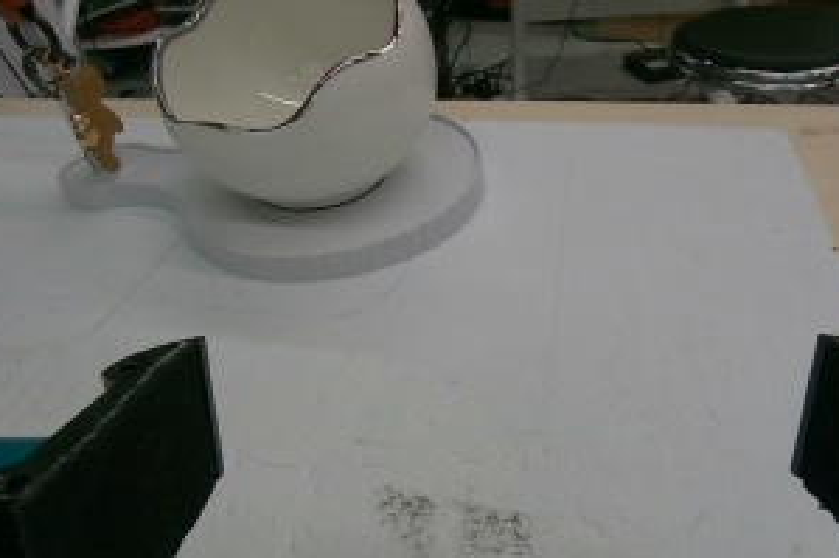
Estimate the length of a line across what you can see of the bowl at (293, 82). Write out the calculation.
Actual span ≈ 12.7 cm
Edge pixels: (161, 105), (433, 105)
Span in pixels = 433 − 161 = 272 px
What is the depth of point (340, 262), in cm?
28.5
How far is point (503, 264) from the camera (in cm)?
28.7
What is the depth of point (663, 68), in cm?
200.6
